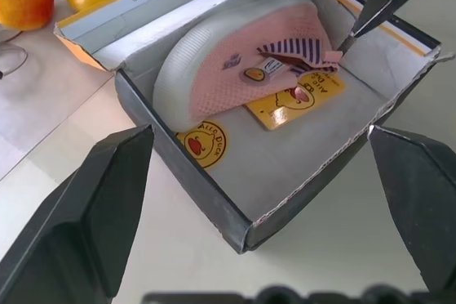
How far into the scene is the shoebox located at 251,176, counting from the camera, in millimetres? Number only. 236
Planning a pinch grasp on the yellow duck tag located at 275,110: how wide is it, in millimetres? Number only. 23
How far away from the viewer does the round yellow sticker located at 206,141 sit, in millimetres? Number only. 249
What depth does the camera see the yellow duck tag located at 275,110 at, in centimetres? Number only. 25.6
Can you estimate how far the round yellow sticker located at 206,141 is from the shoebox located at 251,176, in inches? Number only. 1.7
